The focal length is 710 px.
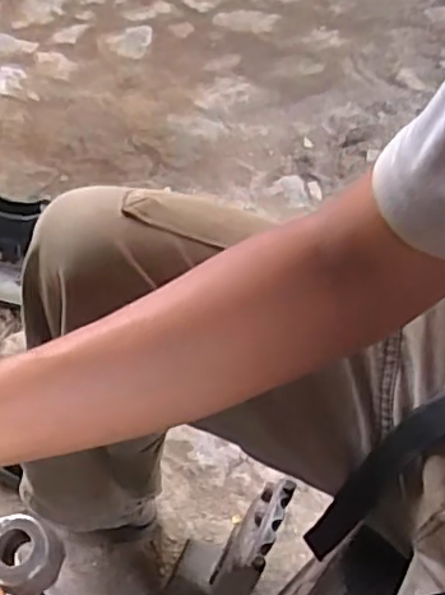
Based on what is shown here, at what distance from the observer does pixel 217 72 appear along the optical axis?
1.783 metres

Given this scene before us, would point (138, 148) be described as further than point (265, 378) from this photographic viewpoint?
Yes

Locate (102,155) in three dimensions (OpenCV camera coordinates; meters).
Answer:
(-0.252, -0.282, 1.551)

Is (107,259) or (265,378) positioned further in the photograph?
(107,259)

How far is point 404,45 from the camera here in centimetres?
190.6

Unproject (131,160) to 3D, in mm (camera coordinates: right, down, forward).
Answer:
(-187, -263, 1515)

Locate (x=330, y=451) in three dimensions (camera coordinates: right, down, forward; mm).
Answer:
(77, 110, 512)

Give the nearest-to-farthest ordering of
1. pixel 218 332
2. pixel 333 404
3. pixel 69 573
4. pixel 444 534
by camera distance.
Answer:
pixel 218 332 < pixel 444 534 < pixel 333 404 < pixel 69 573

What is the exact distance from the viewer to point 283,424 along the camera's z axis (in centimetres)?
52.5

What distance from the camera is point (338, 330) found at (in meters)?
0.383

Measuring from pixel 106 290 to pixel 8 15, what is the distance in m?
1.686

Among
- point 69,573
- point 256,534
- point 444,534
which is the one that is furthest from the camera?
point 69,573

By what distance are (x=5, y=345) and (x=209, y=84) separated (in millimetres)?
873

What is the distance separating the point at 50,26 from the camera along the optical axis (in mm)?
1905

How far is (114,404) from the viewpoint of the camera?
350mm

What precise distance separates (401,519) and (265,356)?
0.631 feet

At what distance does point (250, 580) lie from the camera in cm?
62.6

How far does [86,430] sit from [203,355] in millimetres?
70

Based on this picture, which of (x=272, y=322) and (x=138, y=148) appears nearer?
(x=272, y=322)

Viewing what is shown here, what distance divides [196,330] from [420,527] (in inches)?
8.68

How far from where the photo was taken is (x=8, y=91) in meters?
1.668

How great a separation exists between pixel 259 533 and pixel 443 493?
10.05 inches

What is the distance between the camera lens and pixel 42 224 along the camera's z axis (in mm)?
522
